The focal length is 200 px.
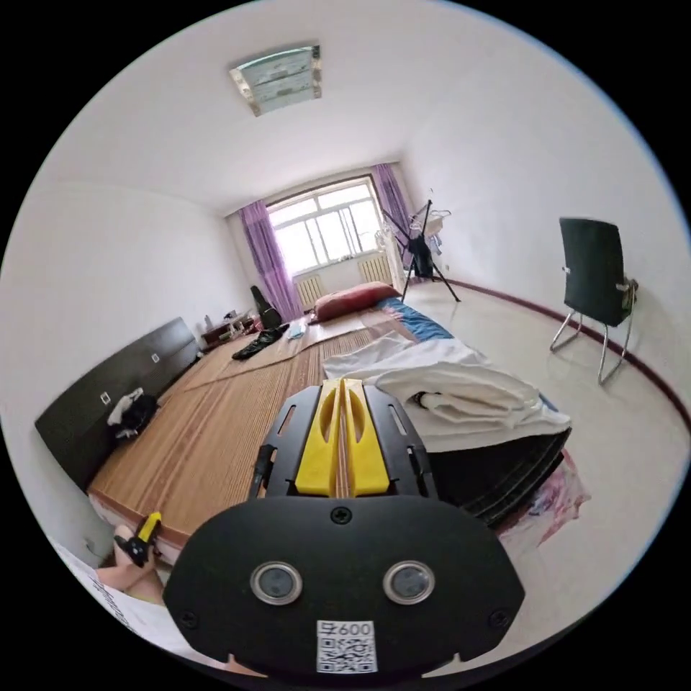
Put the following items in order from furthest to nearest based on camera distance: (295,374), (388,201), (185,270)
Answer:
(388,201), (185,270), (295,374)

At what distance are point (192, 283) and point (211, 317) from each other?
66.4 centimetres

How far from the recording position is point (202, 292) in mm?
2893

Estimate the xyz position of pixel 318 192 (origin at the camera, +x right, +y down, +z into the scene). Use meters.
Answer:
(-0.641, -3.932, 3.969)

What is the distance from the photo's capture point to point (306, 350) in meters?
1.282

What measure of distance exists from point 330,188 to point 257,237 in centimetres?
210.7

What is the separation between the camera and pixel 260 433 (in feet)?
2.429

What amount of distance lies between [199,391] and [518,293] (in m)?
3.644

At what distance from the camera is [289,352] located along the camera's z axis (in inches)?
54.17

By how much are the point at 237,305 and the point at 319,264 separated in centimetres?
219.9

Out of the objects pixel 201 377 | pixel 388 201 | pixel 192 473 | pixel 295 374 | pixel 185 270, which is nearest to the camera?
pixel 192 473

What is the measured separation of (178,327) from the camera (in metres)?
2.213

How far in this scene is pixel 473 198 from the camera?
206.6 centimetres

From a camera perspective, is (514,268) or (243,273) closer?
(514,268)

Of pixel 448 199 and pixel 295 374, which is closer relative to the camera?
pixel 295 374

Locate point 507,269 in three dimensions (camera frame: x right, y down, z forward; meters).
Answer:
(2.206, -1.168, 2.100)

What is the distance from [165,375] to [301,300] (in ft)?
12.336

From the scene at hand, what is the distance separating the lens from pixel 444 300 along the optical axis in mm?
3008

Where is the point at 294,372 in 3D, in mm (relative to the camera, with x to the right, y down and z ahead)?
(-278, 92, 1087)

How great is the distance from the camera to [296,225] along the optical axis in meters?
4.320

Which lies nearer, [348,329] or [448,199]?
[348,329]

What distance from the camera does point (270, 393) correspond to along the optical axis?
99.3 cm

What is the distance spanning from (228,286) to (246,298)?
0.686m
